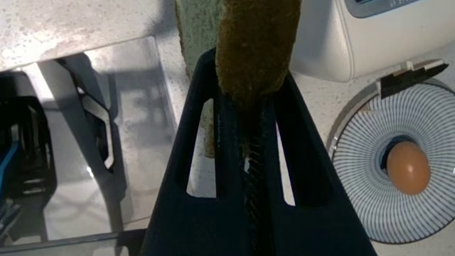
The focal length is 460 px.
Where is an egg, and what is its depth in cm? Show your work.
Pixel: (407, 160)
Edge pixels: (408, 141), (408, 194)
Apparent span = 194 - 141 = 53 px
Actual span ~ 5.8 cm
Distance = focal length * actual span / apparent span = 460 * 5.8 / 53 = 50.3 cm
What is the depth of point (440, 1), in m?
0.312
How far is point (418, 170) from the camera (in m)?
0.494
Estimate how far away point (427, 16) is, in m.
0.314
